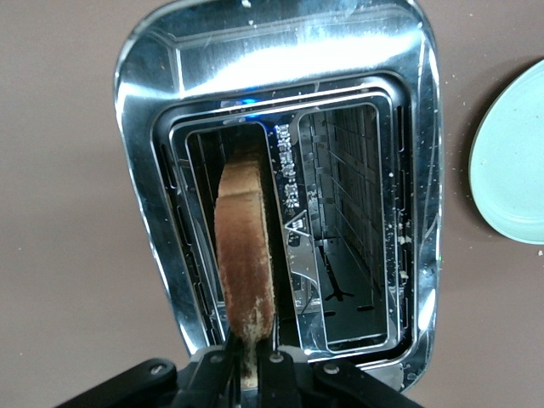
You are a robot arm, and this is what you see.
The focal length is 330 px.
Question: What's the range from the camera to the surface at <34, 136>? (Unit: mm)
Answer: approx. 321 mm

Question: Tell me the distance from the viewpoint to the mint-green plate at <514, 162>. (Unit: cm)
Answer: approx. 34.6 cm

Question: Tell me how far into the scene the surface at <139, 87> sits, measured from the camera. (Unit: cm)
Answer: approx. 14.1 cm

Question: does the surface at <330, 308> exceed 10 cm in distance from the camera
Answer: yes

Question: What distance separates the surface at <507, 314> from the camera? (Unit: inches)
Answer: approx. 16.5 in

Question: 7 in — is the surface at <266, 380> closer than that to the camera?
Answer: yes

